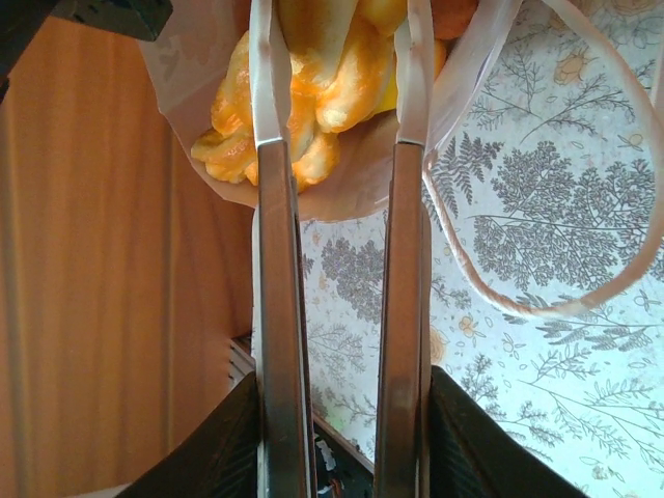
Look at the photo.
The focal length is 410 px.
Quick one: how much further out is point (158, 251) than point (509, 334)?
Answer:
0.343 meters
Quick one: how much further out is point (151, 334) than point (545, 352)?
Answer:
0.385 meters
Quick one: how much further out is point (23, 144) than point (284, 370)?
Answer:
0.454 meters
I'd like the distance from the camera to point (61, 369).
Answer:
0.603 meters
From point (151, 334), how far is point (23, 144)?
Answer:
0.334 meters
